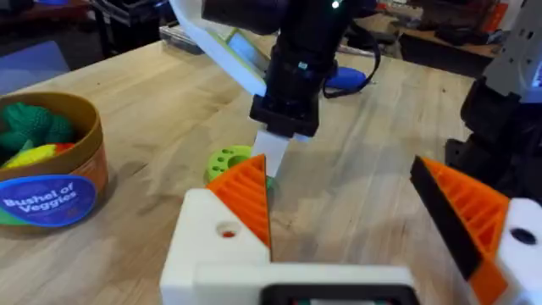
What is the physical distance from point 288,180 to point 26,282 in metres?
0.298

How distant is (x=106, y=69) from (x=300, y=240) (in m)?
0.538

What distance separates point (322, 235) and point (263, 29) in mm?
233

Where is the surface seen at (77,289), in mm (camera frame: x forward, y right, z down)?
(278, -172, 120)

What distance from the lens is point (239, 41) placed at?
303 mm

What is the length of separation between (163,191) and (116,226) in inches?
2.70

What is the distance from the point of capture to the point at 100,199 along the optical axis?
35.5 centimetres

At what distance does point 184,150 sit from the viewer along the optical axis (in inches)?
17.85

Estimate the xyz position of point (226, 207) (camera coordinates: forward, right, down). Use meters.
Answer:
(0.167, -0.023, 0.028)

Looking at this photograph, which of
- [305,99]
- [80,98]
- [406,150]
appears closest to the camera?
[305,99]

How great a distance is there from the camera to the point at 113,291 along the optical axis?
0.921 feet

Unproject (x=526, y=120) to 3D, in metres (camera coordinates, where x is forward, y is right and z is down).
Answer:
(0.351, 0.293, -0.040)

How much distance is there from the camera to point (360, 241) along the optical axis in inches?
14.06

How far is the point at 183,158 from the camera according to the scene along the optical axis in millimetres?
438

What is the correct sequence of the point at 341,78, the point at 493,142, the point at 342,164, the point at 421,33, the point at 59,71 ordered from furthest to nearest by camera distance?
1. the point at 421,33
2. the point at 59,71
3. the point at 341,78
4. the point at 342,164
5. the point at 493,142

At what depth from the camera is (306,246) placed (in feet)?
1.123

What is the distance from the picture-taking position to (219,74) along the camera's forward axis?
0.676 m

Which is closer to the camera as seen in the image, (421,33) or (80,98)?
(80,98)

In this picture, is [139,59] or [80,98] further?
[139,59]

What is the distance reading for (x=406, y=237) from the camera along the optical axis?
1.212 feet

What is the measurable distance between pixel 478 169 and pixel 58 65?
1.710 meters

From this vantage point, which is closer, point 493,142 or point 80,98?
point 80,98

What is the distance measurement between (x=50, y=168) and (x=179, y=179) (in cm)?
15.4
